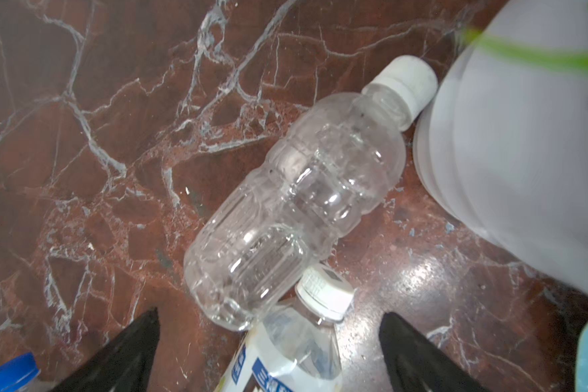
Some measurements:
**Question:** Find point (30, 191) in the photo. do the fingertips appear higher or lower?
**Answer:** In the photo, the fingertips appear lower than point (30, 191).

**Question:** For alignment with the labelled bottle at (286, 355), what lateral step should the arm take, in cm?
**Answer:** Roughly 1.3cm to the right for the labelled bottle at (286, 355).

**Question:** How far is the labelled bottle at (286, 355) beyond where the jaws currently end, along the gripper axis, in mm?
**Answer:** It's 12mm.

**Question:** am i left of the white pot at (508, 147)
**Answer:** Yes

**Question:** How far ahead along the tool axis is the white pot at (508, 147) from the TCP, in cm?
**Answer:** The white pot at (508, 147): 1.1cm.

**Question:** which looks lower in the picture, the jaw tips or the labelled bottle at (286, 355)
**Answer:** In the picture, the labelled bottle at (286, 355) appears lower than the jaw tips.

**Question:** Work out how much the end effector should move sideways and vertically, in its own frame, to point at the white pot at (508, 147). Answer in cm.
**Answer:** In the gripper's frame, pointing the fingers straight at the white pot at (508, 147) calls for a shift of 8.2cm to the right and 6.7cm up.

